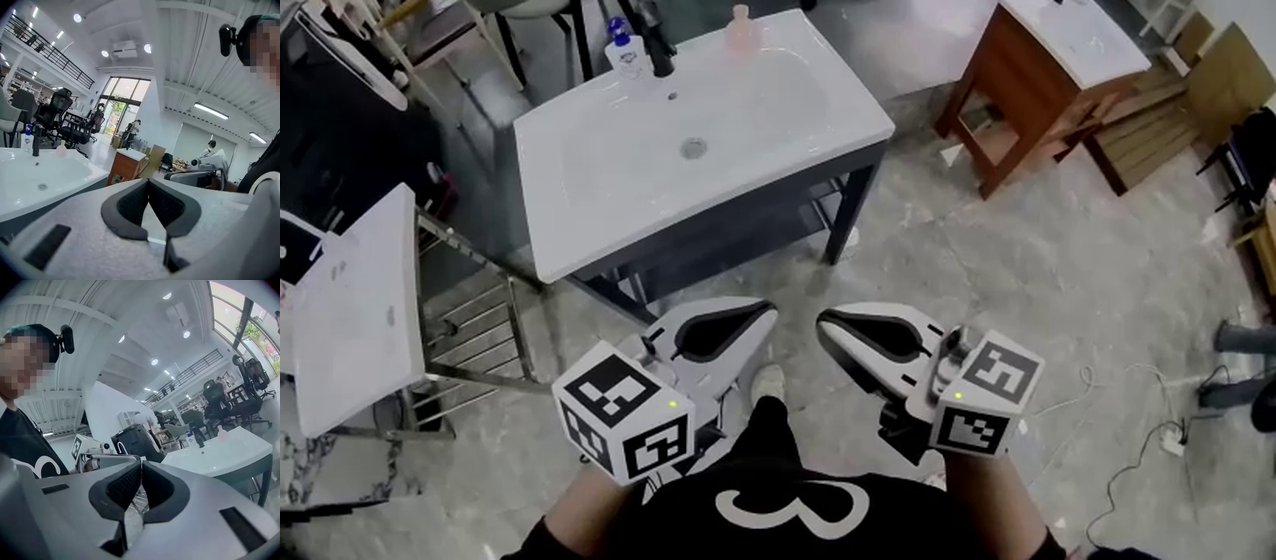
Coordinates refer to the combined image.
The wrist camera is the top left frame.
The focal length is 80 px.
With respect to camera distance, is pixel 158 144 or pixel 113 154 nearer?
pixel 113 154

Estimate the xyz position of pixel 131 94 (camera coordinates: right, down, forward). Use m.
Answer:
(-0.587, -2.925, 4.975)

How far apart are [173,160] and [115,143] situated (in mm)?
2903

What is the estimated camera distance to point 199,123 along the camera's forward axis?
350.7 centimetres

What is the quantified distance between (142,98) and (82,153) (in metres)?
4.085

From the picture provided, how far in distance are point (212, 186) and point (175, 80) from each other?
262.3 centimetres

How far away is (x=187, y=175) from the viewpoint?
4.49 inches

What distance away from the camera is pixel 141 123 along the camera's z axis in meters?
4.282

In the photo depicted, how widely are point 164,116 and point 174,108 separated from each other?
2.189ft

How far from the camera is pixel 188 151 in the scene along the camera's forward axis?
3663mm

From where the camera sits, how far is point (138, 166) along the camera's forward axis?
4.583 ft

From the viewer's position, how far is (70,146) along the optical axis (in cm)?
134.6

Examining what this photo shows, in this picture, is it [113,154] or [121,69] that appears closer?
[113,154]

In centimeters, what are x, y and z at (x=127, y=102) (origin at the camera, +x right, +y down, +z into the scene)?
(-81.1, -238.6, 500.1)

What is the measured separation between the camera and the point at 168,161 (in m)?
3.419

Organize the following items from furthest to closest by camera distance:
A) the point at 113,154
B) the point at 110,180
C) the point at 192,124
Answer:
the point at 192,124, the point at 113,154, the point at 110,180

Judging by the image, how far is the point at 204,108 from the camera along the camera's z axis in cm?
191.5

